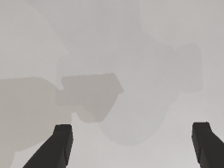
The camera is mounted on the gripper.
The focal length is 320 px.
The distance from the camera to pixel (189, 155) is nine inches.
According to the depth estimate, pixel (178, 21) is ten inches from the camera.
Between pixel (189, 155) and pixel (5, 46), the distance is six inches.
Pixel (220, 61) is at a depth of ten inches.
